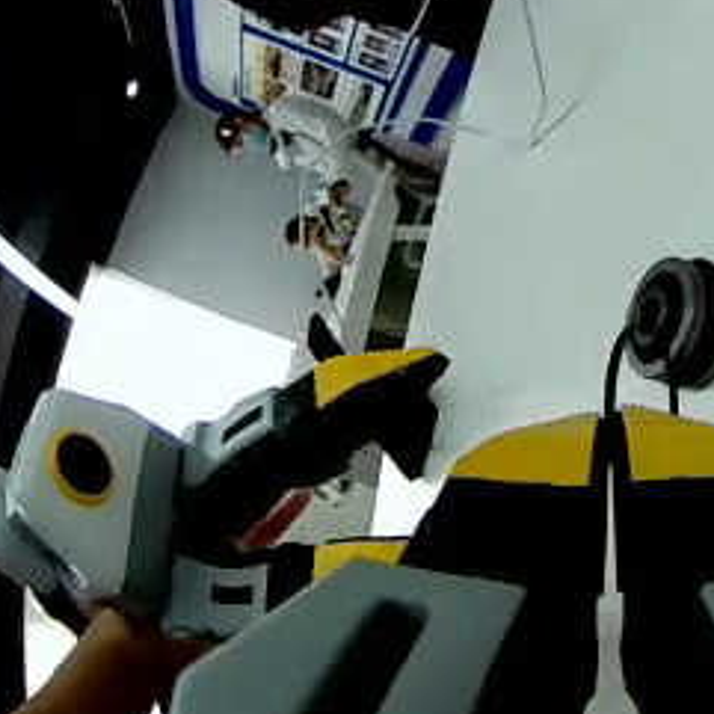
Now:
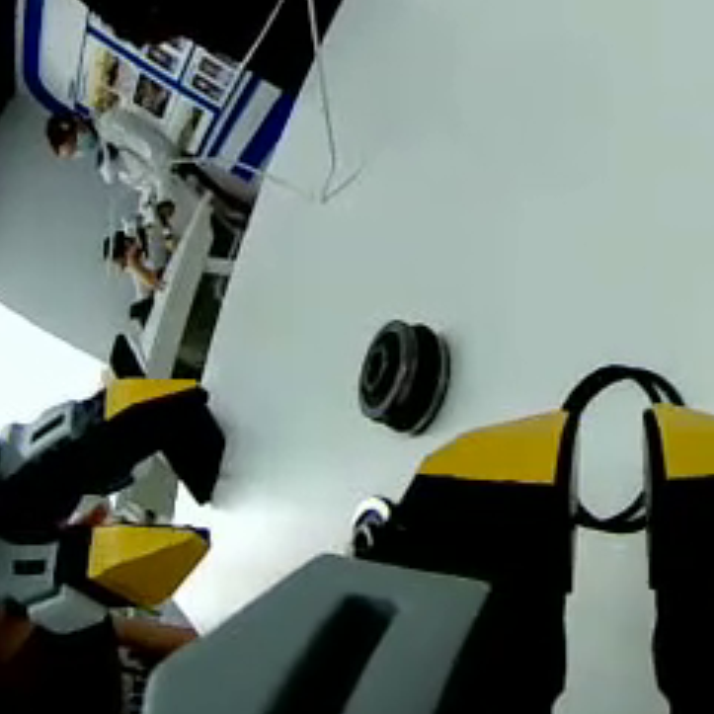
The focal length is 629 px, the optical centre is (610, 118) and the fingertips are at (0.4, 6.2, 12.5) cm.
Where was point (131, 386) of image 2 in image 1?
[342, 366]
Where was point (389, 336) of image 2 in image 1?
[663, 276]
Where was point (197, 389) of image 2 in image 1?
[434, 358]
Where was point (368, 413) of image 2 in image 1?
[641, 370]
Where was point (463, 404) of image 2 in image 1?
out of view
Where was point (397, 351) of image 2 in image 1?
[679, 293]
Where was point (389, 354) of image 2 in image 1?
[668, 297]
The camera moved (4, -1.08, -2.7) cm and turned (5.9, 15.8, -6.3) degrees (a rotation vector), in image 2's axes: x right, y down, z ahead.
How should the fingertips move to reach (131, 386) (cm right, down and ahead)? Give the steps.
Match in image 1: (342, 366)
Lens distortion: too large to triangulate
Depth by eye ≈ 17.1 cm
Right of the camera ≈ -18.2 cm
Down from the camera ≈ 10.2 cm
From the fingertips = (right, down, depth) − fingertips = (-18.2, 10.2, 17.1) − (0.4, 6.2, 12.5) = (-18.6, 4.0, 4.6) cm
Would the fingertips close on that exact spot? no
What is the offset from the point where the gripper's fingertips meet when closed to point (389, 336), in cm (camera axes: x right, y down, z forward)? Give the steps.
Match in image 1: (663, 276)
Lens distortion: too large to triangulate
Depth by eye ≈ 21.9 cm
Right of the camera ≈ -8.4 cm
Down from the camera ≈ 8.3 cm
From the fingertips = (right, down, depth) − fingertips = (-8.4, 8.3, 21.9) − (0.4, 6.2, 12.5) = (-8.8, 2.1, 9.4) cm
Would the fingertips close on that exact spot? no
